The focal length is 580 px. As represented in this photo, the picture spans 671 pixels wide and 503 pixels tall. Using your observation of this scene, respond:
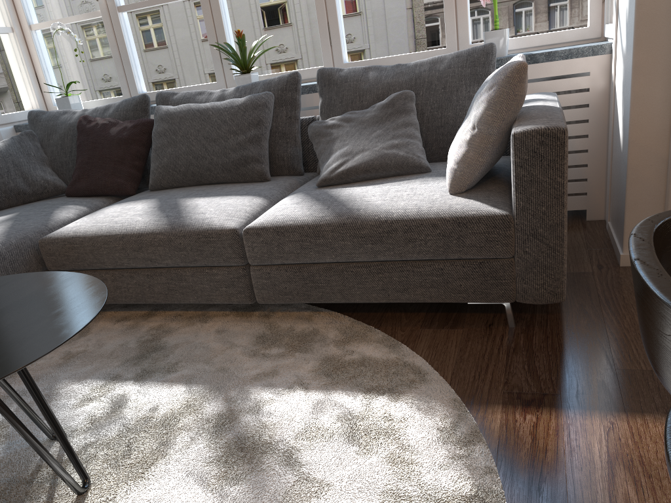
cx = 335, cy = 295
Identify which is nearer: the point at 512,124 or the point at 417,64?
the point at 512,124

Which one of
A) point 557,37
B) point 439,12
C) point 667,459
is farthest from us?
point 439,12

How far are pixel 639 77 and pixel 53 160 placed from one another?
2.86 m

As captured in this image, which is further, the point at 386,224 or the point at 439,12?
the point at 439,12

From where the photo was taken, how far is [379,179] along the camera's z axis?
7.67 feet

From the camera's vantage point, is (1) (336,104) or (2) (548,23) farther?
(2) (548,23)

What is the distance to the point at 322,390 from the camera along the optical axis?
1740 millimetres

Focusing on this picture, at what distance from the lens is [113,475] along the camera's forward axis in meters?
1.50

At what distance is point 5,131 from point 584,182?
11.2 feet

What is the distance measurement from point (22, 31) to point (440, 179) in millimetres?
3168

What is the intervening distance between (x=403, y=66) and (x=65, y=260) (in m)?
1.69

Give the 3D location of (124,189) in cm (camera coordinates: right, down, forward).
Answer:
(-105, -53, 289)

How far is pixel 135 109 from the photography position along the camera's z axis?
3.06 m

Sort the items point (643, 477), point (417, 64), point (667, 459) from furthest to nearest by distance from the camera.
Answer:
point (417, 64) → point (643, 477) → point (667, 459)

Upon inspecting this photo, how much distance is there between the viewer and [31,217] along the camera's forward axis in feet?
8.76

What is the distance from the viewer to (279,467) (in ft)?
4.70

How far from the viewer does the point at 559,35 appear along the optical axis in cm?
287

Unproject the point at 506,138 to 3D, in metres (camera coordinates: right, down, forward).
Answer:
(0.58, -0.53, 1.97)

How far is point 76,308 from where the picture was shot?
134cm

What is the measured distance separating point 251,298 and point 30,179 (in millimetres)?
1646

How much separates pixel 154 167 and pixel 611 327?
215cm

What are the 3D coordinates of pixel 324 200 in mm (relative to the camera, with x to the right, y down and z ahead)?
(-43, -355, 2182)

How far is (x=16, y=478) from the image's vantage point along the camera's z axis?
5.07 feet
